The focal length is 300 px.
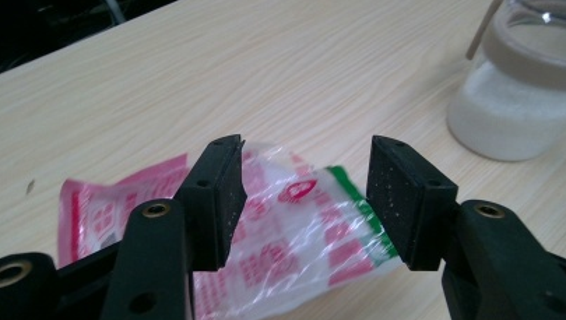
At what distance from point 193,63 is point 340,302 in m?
0.30

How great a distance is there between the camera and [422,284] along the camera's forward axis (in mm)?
196

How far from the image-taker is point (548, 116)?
19.7 cm

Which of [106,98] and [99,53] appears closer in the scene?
[106,98]

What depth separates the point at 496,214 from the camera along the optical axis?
0.227 feet

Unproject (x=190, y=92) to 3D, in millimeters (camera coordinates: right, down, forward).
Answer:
(-99, -72, 327)

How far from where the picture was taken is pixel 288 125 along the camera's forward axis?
287 mm

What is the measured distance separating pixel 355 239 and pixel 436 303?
0.07 metres

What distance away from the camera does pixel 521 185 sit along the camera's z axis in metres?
0.23

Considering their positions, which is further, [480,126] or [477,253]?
[480,126]

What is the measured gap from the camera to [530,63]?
6.98 inches

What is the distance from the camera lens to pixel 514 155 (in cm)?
23.2

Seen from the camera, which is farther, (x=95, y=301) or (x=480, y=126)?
(x=480, y=126)

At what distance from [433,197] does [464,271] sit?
0.70 inches

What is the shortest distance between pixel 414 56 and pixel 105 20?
187.2 cm

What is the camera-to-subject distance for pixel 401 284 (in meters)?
0.20

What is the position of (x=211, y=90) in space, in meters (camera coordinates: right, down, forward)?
(-0.077, -0.075, 0.327)

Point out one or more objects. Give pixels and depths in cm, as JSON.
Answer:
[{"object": "empty-looking pink packet", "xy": [284, 243], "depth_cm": 18.1}]
